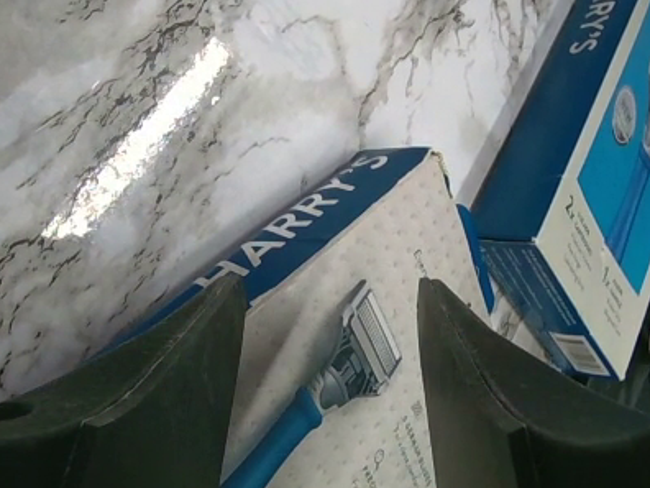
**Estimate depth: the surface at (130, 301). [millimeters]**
171

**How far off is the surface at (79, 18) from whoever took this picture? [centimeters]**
15.4

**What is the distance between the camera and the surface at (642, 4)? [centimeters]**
29.4

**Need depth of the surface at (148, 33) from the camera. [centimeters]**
16.7

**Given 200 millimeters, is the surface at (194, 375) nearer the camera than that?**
Yes.

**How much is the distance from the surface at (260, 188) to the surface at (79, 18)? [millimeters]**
68

